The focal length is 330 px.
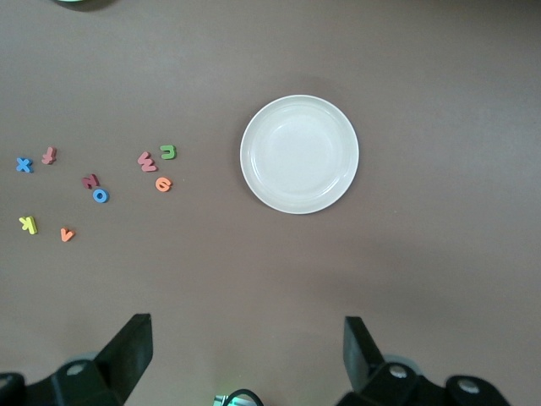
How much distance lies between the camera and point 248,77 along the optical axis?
21.66 inches

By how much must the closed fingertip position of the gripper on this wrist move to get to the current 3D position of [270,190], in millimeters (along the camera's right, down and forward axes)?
(6, -84, 412)

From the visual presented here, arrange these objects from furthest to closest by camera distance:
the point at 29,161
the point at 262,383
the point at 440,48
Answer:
the point at 262,383, the point at 29,161, the point at 440,48

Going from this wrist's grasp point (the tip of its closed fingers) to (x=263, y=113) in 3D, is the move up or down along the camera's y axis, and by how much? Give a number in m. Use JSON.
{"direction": "up", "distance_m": 0.210}

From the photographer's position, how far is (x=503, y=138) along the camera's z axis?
55.3cm

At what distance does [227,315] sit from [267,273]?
0.12 m

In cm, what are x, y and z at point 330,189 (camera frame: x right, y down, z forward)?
(10.1, -2.7, 57.0)

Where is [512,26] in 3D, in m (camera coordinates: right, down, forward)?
(0.382, -0.283, 0.517)

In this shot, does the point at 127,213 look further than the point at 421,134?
Yes

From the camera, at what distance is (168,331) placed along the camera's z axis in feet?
2.15

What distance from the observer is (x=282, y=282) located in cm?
62.4

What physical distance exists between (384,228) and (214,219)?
1.019 ft

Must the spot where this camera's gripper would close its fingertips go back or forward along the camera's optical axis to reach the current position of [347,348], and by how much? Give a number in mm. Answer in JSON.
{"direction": "back", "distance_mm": 25}

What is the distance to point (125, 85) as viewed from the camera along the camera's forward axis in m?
0.56

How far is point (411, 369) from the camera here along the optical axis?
0.11 m

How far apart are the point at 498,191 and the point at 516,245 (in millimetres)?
109

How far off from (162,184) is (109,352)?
502mm

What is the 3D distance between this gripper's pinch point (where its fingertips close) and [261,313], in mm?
500

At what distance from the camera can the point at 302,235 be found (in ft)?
1.98

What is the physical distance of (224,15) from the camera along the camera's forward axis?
1.742 ft

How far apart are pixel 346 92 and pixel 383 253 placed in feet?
0.97

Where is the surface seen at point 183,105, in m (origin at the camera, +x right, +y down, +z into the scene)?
(-0.154, -0.171, 0.564)

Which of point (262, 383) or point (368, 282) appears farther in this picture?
point (262, 383)

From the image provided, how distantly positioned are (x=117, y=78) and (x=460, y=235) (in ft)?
2.19

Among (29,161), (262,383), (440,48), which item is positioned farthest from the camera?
(262,383)

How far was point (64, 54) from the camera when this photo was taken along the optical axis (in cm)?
55.5

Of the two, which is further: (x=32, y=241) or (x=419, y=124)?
(x=32, y=241)
